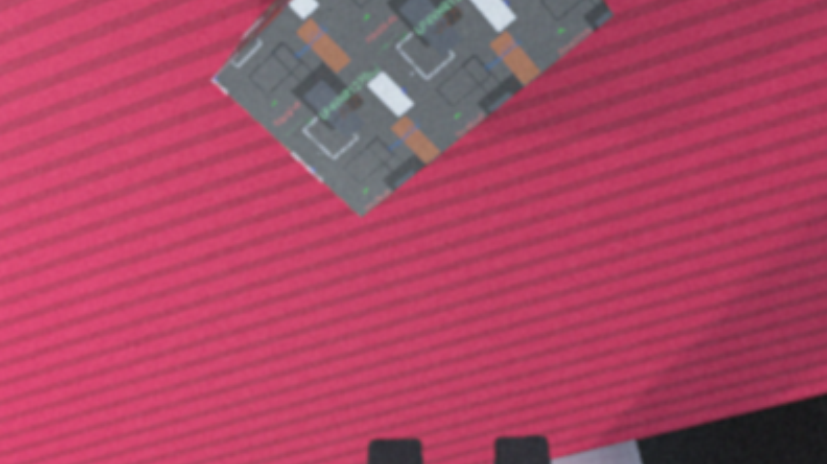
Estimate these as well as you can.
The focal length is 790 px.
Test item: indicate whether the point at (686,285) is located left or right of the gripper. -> I'd say right.
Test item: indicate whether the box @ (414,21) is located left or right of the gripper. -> I'd say left.
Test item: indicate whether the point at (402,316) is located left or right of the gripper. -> I'd say left.
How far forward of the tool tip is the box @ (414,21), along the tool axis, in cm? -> Approximately 20.2 centimeters.
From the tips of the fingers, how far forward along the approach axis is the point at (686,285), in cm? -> Estimated 27.9 centimeters.
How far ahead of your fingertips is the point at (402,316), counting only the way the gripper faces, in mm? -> The point at (402,316): 280 millimeters.
